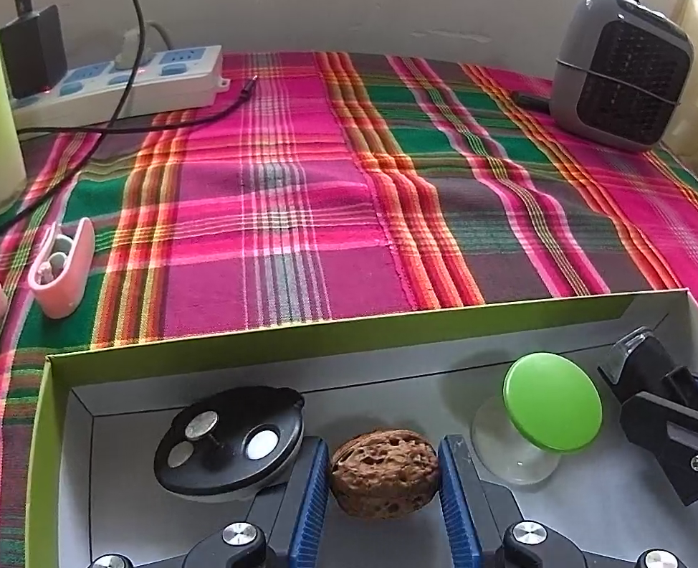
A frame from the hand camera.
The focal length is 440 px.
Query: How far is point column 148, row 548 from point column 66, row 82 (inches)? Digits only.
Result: 13.1
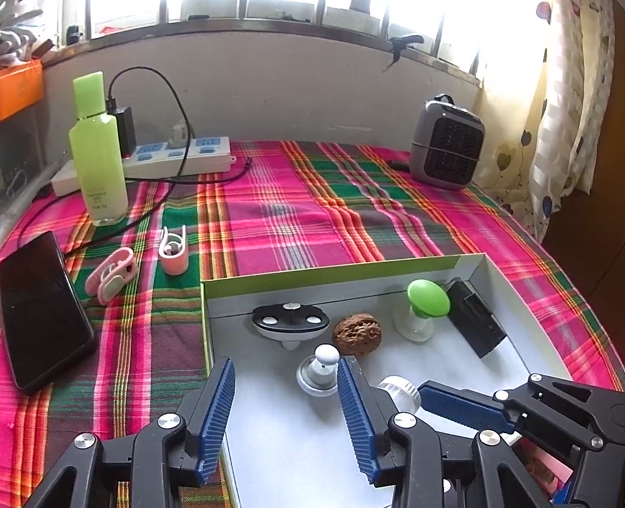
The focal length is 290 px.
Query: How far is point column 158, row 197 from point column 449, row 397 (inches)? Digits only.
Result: 12.5
